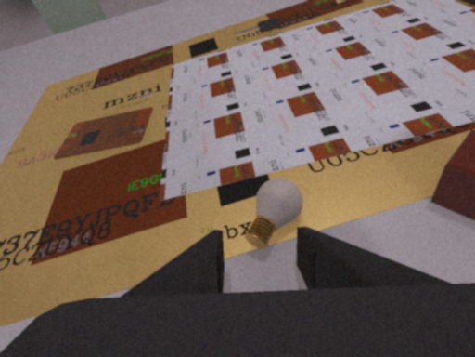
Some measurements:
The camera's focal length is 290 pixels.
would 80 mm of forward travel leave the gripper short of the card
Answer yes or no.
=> yes
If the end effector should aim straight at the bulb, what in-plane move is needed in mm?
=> right by 8, up by 12
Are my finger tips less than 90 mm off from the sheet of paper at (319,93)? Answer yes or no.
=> no
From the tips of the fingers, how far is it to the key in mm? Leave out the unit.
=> 306
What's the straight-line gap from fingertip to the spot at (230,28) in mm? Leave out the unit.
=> 336
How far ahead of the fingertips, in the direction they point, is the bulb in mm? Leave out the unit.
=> 15
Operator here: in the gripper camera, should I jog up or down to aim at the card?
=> up
